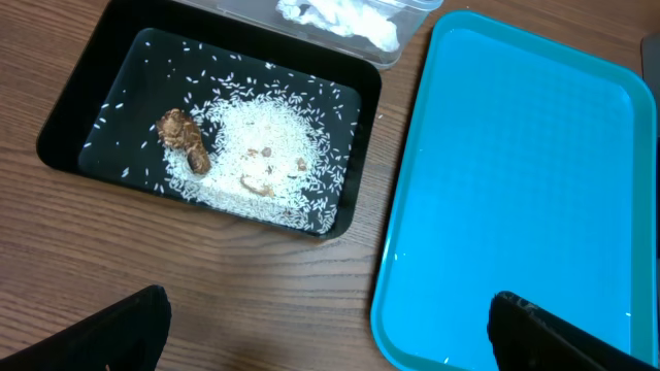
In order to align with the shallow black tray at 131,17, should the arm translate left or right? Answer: left
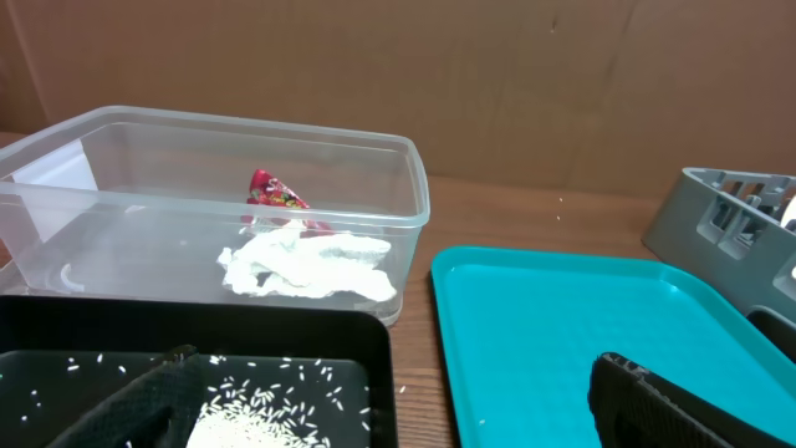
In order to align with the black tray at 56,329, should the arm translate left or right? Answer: left
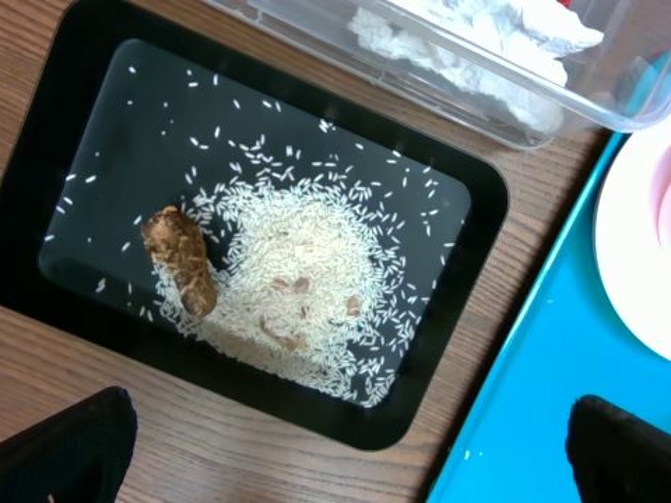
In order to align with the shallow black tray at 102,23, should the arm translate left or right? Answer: left
